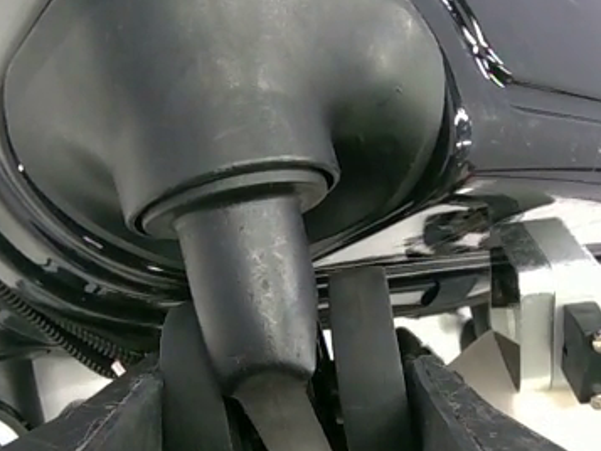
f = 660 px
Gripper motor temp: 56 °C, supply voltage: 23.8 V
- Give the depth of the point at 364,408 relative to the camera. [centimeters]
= 12.3
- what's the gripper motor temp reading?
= 56 °C
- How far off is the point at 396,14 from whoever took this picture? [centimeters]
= 12.7
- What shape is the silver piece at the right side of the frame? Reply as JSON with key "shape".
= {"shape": "blocky"}
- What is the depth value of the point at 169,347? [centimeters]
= 12.7
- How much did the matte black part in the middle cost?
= Can't tell from a photo.
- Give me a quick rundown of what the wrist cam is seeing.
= Close-up of a matte black part with a tapered stem pointing down towards two dark gripper fingers at the bottom. Glossy black curved surfaces sit around and behind it. There's a silver block-like piece on the right and some bright white background showing through.
